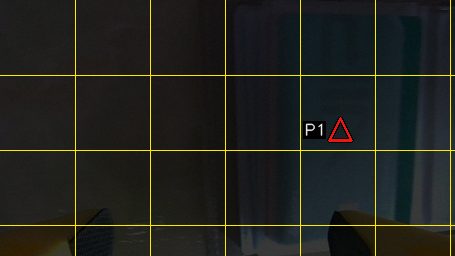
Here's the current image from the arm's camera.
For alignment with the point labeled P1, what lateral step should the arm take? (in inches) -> Right: 1.7 in.
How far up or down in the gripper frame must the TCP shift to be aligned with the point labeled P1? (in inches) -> Up: 0.5 in.
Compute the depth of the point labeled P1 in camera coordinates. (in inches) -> 4.4 in.
